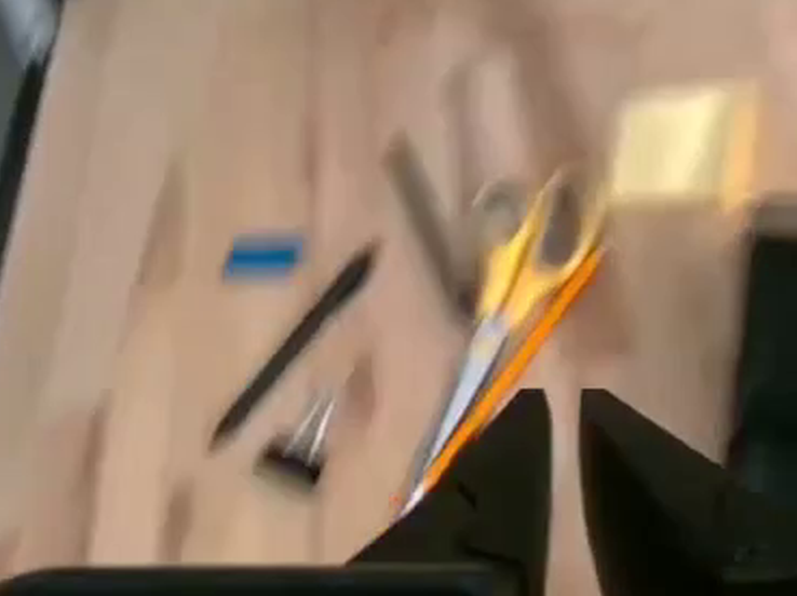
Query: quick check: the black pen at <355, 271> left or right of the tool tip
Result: left
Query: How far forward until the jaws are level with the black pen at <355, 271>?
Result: 29.4 cm
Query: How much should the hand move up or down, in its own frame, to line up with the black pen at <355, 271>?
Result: down: 7.6 cm
